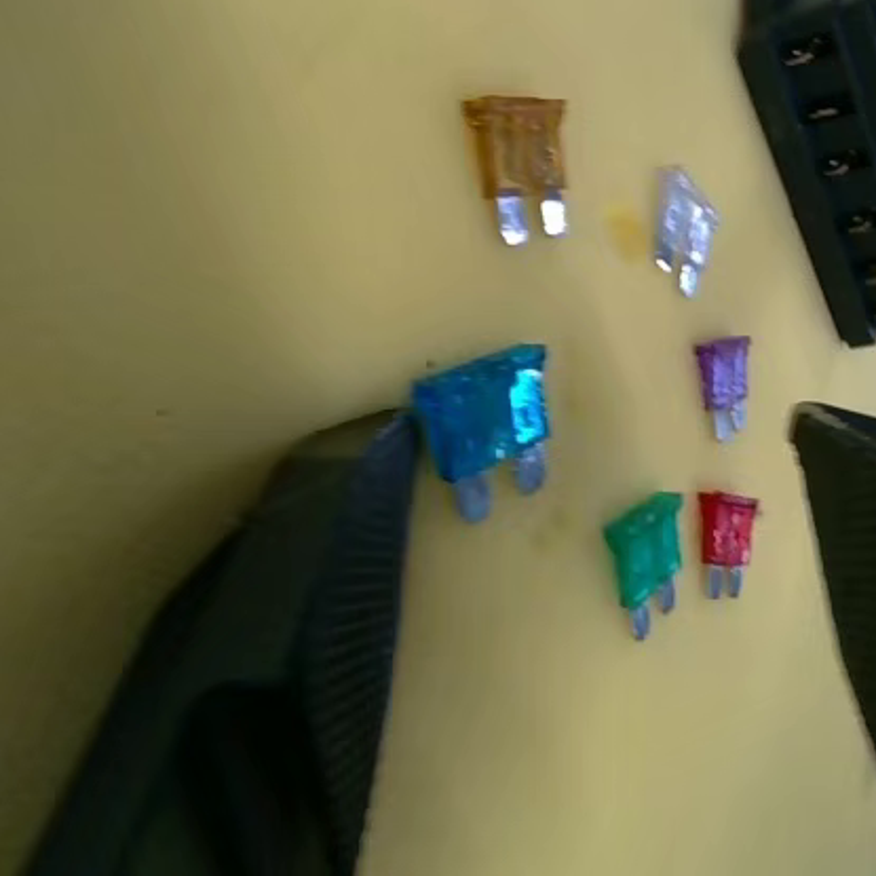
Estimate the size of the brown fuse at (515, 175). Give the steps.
True size ≈ 1.9 cm
Edge pixels: (513, 95), (517, 242)
Apparent size = √((517 - 513)² + (242 - 95)²) = 147 px
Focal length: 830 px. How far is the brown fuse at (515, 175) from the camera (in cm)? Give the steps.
Depth = focal length · true size / apparent size = 830 · 1.9 / 147 = 10.7 cm
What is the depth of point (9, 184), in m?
0.062
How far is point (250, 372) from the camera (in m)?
0.078
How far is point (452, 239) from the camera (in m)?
0.101
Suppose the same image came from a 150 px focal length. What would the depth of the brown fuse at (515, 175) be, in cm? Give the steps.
Depth = focal length · true size / apparent size = 150 · 1.9 / 147 = 1.9 cm
